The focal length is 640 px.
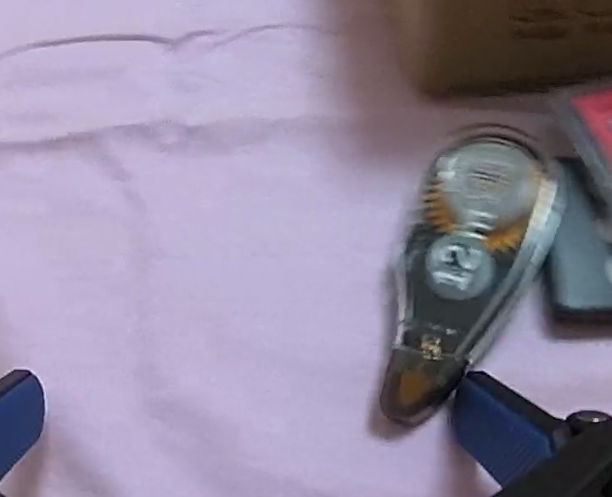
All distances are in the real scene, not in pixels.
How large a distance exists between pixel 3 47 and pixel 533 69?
203 millimetres

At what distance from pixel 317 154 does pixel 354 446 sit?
8.9 cm

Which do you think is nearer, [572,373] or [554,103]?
[572,373]

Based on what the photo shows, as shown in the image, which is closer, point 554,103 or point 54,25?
point 554,103

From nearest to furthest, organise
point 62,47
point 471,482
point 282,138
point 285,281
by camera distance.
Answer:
1. point 471,482
2. point 285,281
3. point 282,138
4. point 62,47

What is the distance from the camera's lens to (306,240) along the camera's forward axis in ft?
0.591

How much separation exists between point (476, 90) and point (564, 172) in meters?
0.043

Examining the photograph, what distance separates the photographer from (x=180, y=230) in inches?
7.21

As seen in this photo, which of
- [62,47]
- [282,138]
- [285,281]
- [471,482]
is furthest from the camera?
[62,47]

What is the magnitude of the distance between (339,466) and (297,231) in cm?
6.8

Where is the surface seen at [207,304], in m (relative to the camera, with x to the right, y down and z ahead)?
(-0.027, 0.016, 0.172)

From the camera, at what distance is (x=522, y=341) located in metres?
0.163

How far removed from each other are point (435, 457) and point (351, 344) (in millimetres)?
37

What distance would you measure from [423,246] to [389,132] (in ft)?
0.152

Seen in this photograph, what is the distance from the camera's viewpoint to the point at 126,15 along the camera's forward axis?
0.756ft

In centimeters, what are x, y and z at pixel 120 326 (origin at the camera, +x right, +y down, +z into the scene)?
(-5.1, 2.2, 16.9)

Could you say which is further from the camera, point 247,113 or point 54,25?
point 54,25

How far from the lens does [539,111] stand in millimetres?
198

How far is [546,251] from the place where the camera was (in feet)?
0.524

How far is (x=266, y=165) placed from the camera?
19.2 cm

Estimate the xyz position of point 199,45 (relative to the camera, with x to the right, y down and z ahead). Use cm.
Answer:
(-3.8, -7.4, 21.9)

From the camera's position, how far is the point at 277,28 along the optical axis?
0.221m

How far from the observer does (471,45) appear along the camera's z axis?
181 mm
